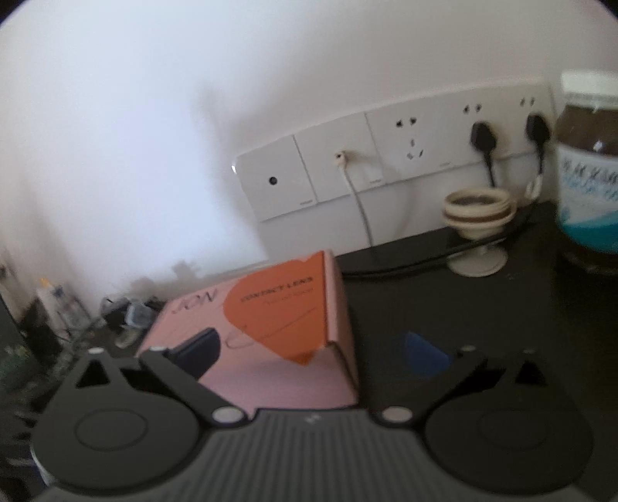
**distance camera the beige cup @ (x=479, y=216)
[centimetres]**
24.9

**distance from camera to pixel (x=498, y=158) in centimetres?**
27.0

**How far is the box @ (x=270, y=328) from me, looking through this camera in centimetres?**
17.6

